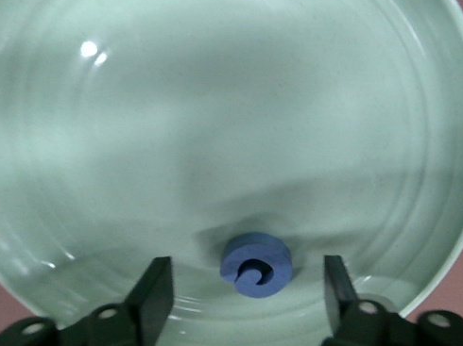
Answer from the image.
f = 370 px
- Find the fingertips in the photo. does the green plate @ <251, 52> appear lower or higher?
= higher
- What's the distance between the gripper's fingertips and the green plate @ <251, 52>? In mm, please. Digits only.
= 96
